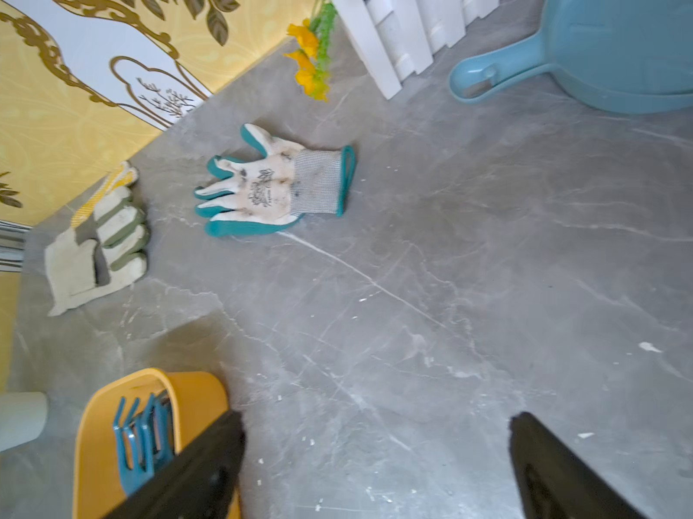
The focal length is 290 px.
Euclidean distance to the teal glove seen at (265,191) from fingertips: 29.4 cm
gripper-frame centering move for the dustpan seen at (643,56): right: 19.0 cm, up: 11.6 cm
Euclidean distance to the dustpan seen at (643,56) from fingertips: 28.8 cm
